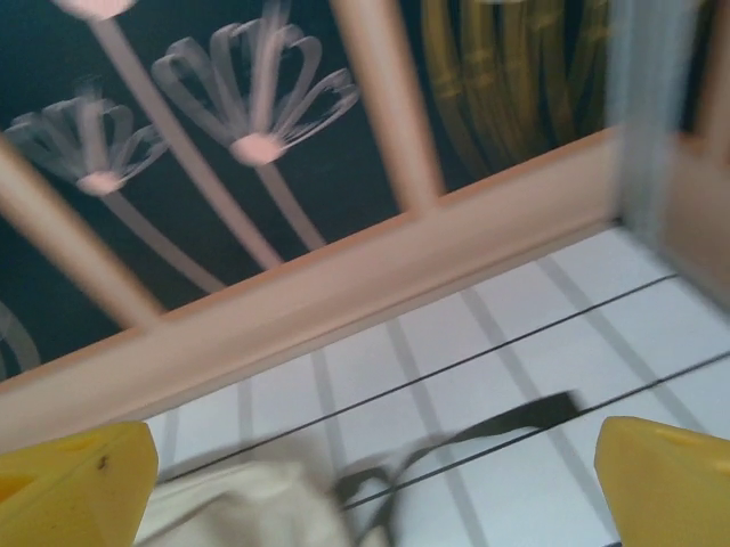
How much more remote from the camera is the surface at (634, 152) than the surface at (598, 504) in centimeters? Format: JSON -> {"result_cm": 15.4}
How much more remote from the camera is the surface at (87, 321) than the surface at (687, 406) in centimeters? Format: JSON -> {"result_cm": 12.5}
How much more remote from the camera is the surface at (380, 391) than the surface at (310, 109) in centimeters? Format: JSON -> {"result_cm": 7.1}
